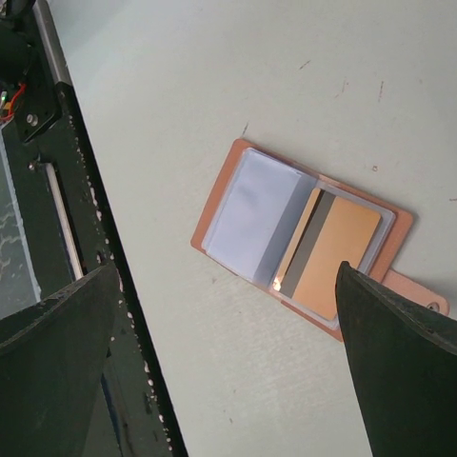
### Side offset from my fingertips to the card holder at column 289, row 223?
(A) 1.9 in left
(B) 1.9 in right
B

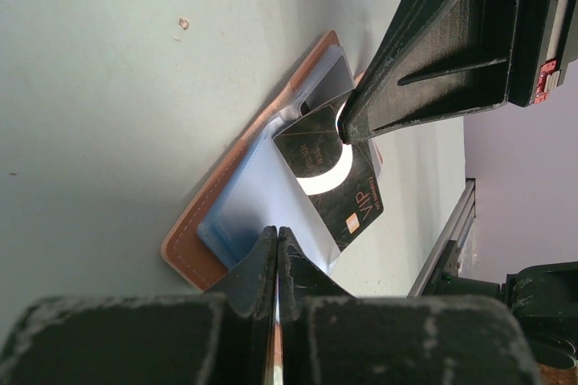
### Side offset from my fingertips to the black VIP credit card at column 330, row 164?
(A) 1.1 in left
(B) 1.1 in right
B

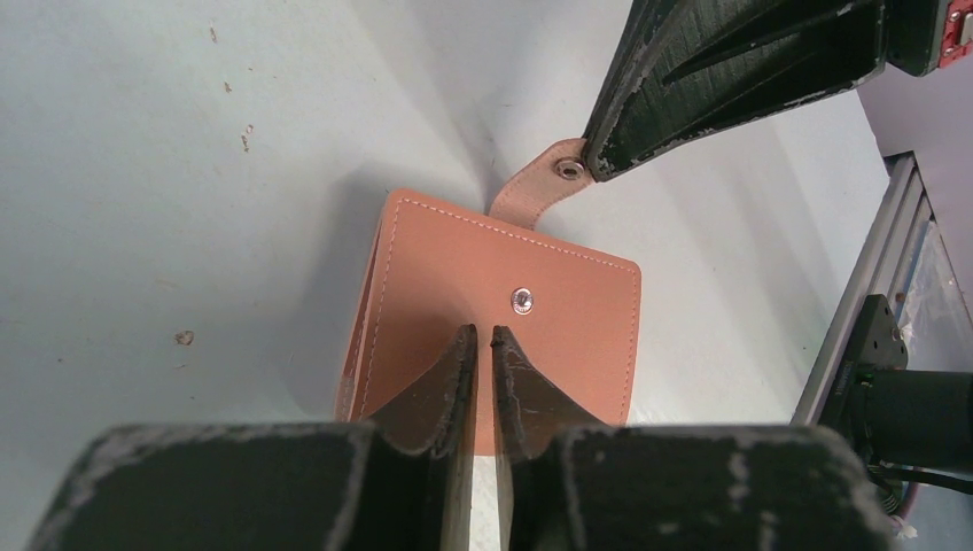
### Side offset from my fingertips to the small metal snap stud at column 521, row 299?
0.5 in right.

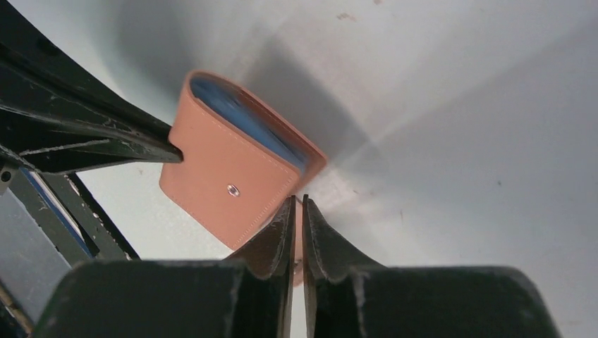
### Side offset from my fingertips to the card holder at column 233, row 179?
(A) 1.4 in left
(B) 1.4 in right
A

